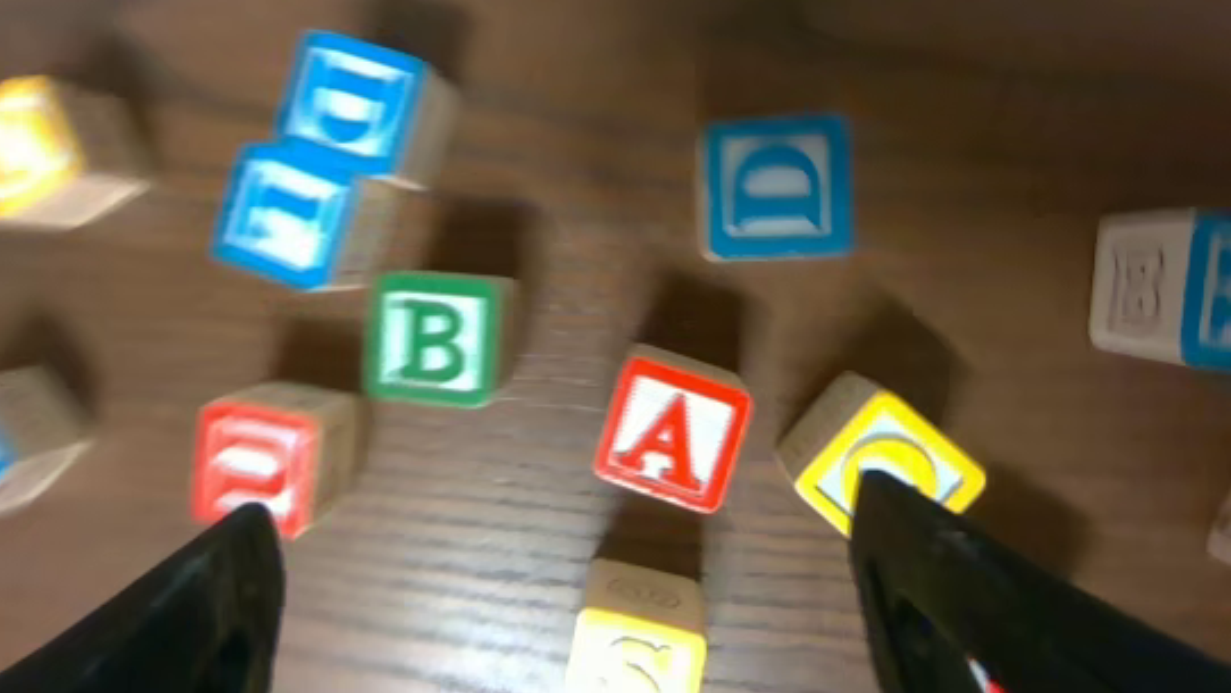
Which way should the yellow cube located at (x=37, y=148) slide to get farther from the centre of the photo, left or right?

Left.

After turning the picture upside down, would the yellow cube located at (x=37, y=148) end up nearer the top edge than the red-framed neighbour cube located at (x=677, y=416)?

No.

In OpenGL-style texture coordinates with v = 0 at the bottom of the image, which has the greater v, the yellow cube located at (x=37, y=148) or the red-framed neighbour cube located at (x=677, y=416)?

The yellow cube.

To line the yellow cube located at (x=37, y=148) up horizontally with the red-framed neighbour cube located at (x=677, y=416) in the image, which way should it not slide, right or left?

Left.

